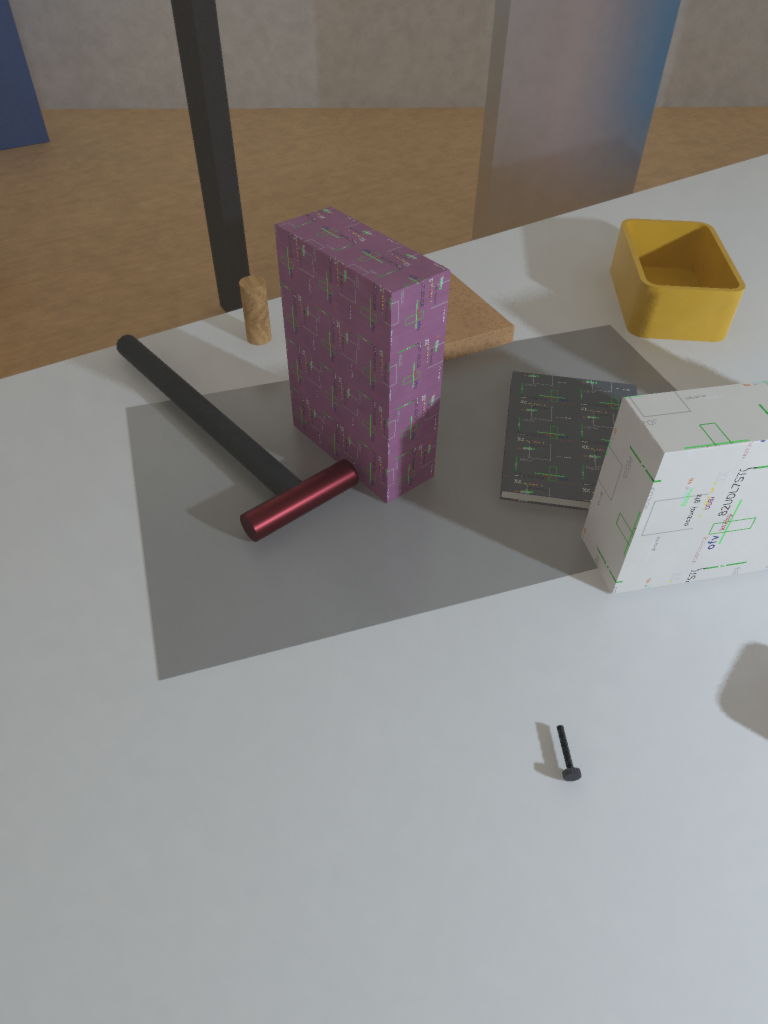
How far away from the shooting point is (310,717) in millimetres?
506

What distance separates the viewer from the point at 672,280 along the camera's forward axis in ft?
3.143

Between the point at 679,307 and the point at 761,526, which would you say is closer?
the point at 761,526

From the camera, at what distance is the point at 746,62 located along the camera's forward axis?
3.621 m

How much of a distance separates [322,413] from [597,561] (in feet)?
0.913

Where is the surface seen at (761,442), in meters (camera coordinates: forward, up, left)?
(0.492, 0.047, -0.256)

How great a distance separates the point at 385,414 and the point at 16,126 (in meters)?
3.432

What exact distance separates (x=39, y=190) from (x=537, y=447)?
2927 mm

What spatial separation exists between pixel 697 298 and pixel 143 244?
2.229 meters

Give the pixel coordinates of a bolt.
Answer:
(570,769)

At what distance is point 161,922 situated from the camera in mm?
414

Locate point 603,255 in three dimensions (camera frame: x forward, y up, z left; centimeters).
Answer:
(101.3, 35.8, -30.7)

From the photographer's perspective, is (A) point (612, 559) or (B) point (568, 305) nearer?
(A) point (612, 559)

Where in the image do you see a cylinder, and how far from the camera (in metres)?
(255, 310), 0.809 metres

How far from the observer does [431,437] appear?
643 millimetres

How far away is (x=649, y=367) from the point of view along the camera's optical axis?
817 mm

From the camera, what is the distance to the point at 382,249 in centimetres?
55.8

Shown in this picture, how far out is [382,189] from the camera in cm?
293.6
